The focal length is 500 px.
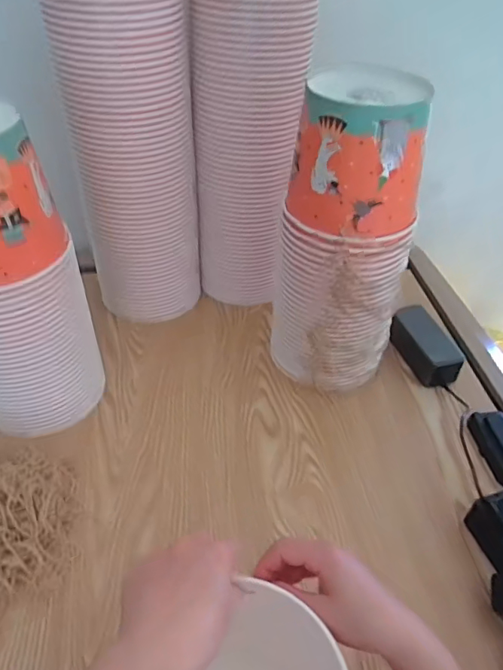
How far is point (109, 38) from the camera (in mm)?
570

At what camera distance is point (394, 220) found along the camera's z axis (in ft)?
1.817

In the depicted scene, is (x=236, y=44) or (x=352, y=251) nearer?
(x=352, y=251)

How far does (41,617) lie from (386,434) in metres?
0.440

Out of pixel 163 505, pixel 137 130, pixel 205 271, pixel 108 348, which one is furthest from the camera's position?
pixel 205 271

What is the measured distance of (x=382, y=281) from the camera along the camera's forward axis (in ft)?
1.985

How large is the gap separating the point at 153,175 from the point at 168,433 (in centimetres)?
33.9

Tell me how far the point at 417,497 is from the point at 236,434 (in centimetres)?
23.0

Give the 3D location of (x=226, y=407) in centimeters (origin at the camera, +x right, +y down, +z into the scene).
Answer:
(-3.4, 9.8, 67.5)

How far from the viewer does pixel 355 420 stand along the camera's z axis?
2.187 feet

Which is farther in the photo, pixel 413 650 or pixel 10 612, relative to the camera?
pixel 10 612

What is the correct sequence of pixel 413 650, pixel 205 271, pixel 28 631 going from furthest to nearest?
1. pixel 205 271
2. pixel 28 631
3. pixel 413 650

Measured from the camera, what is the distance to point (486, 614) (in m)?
0.490

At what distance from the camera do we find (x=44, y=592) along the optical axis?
486 mm

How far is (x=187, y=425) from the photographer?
64.9 centimetres

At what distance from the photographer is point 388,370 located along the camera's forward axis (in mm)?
734

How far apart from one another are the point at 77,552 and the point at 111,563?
3.7 cm

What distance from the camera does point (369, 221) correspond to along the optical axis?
0.541 meters

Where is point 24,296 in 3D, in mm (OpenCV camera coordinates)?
(-231, -39, 517)

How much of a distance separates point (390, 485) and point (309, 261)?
28.3 cm

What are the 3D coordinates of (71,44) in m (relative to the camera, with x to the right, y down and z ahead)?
(-0.199, -0.321, 0.575)

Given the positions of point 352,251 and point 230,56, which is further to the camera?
point 230,56

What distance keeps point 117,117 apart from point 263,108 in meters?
0.189
